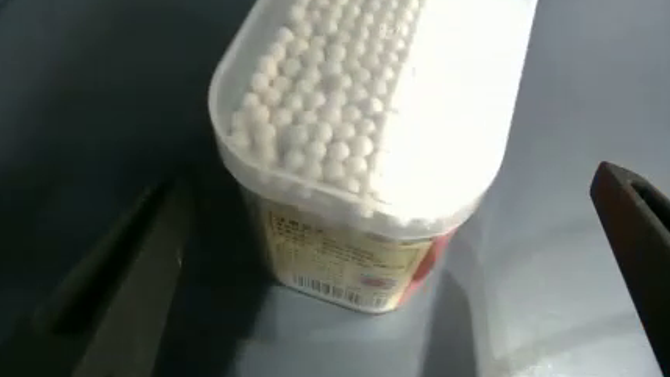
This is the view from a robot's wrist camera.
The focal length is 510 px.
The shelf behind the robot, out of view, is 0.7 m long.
- Taking depth into account, what's the distance between the tub seen at (377, 82) and the spot at pixel (0, 175) (mm)?
- 156 millimetres
- Is the spot at pixel (125, 304) nearer to the camera than the tub seen at (377, 82), or the other way round?
- the spot at pixel (125, 304)
- Using depth, how far is the spot at pixel (459, 352) from the spot at pixel (41, 53) (mm)?
- 201 millimetres
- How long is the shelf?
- The shelf is 0.7 m long.
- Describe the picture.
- A plastic container packed with white round-tipped sticks that look like cotton swabs sits on a grey surface between two dark gripper jaws.
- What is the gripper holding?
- The gripper isn't holding anything; its jaws are open on either side of a plastic container.
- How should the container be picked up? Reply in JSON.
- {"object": "plastic container", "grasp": "close the jaws on opposite sides", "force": "gentle", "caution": "keep it upright and avoid crushing the thin plastic"}
- Distance from camera: which is greater, the spot at pixel (511, 287) or the spot at pixel (41, 53)?
- the spot at pixel (41, 53)
